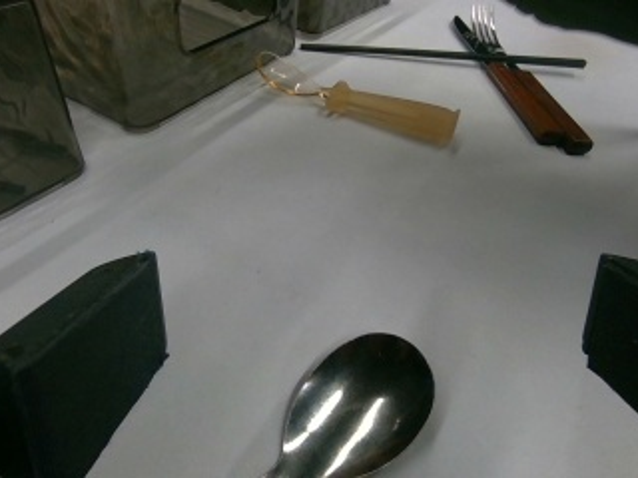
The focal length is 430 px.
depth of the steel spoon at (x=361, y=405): 14 centimeters.
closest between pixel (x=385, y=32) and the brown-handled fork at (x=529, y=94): The brown-handled fork at (x=529, y=94).
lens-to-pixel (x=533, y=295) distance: 19 centimeters.
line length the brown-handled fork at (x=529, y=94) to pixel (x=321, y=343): 25 centimeters.
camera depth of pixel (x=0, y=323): 15 centimeters.
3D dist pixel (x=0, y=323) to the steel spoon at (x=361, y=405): 12 centimeters.
